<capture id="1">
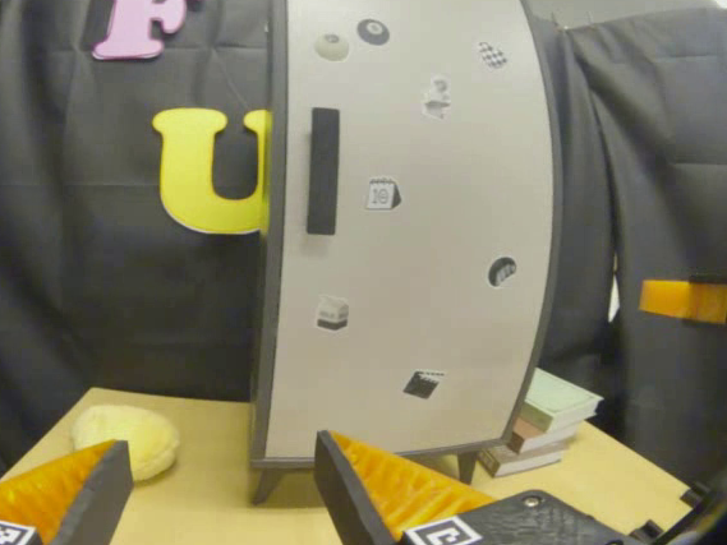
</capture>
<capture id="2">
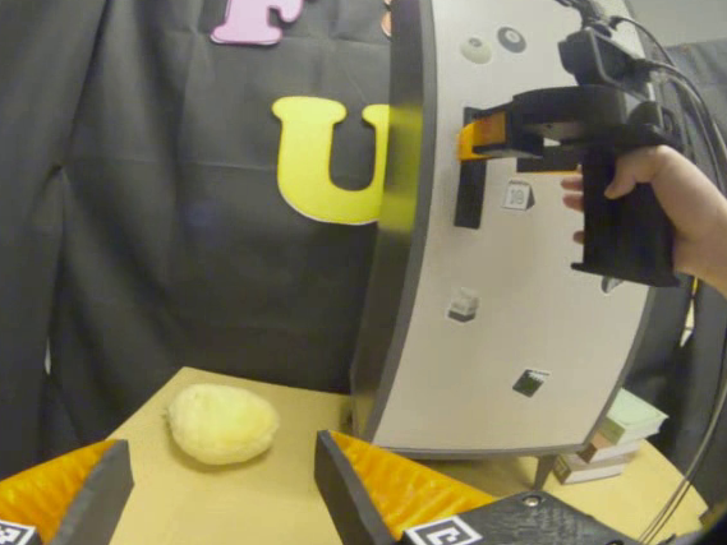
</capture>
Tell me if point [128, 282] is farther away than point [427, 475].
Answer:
yes
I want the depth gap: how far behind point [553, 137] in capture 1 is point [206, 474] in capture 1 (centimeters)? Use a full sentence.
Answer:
Point [206, 474] in capture 1 is more remote from the camera than point [553, 137] in capture 1 by 11.3 cm.
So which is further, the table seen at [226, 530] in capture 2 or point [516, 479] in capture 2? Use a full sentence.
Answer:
In terms of distance to the camera, between the table seen at [226, 530] in capture 2 and point [516, 479] in capture 2 the larger belongs to point [516, 479] in capture 2.
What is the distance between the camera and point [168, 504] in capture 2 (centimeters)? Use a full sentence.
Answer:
The distance between the camera and point [168, 504] in capture 2 comes out to 46.4 cm.
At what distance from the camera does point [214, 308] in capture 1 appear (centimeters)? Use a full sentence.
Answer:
Relative to the camera, point [214, 308] in capture 1 sits at a depth of 86.7 cm.
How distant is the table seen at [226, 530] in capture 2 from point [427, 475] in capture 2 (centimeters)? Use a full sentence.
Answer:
Between point [427, 475] in capture 2 and the table seen at [226, 530] in capture 2, the distance is 50.6 cm.
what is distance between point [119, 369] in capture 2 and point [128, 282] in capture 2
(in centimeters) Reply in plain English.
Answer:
Straight-line distance, point [119, 369] in capture 2 to point [128, 282] in capture 2: 26.9 cm.
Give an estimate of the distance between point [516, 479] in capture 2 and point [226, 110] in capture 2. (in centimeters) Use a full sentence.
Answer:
Going straight from point [516, 479] in capture 2 to point [226, 110] in capture 2 covers 112.3 cm.
